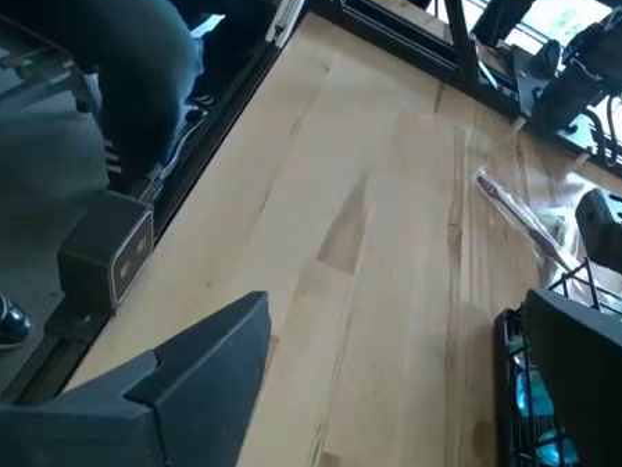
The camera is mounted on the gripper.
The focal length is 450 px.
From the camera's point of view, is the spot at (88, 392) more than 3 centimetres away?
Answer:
Yes
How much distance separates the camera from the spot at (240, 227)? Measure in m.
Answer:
The spot at (240, 227) sits about 0.326 metres away.
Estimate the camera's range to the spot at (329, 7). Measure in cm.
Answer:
About 53.2 centimetres from the camera.
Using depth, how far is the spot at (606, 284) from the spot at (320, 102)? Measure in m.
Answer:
0.351 metres
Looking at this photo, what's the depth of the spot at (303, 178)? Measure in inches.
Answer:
Approximately 14.8 inches.
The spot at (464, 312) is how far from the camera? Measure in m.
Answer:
About 0.351 metres.
